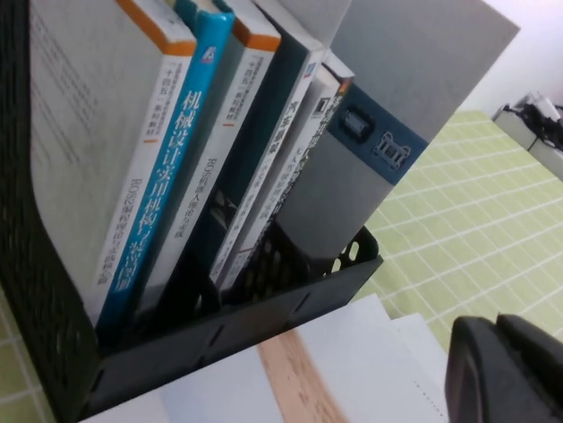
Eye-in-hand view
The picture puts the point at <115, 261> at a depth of 30.1 centimetres.
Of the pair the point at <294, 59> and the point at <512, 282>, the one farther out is the point at <512, 282>.
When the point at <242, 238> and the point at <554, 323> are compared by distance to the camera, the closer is the point at <242, 238>.
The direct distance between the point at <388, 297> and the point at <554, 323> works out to 24.7 centimetres.
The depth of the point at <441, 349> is 54.4 centimetres.
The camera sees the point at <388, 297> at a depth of 59.8 centimetres.
